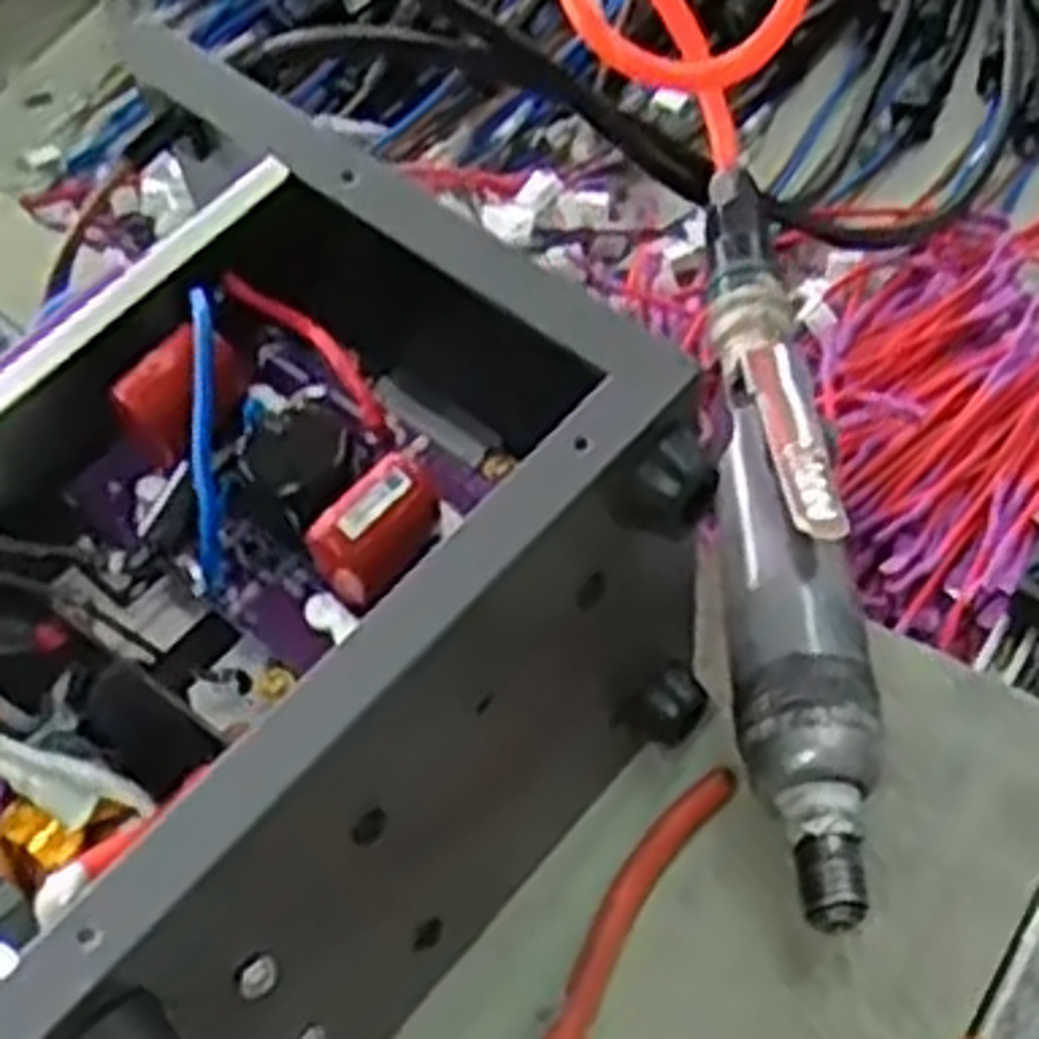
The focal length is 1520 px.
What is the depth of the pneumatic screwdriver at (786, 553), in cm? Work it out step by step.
Edges: (748, 177), (823, 933)
Real size parallel to the image plane ≈ 22.9 cm
Apparent size = √((823 − 748)² + (933 − 177)²) = 760 px
Depth = focal length × real size ÷ apparent size = 1520 × 22.9 ÷ 760 = 45.8 cm
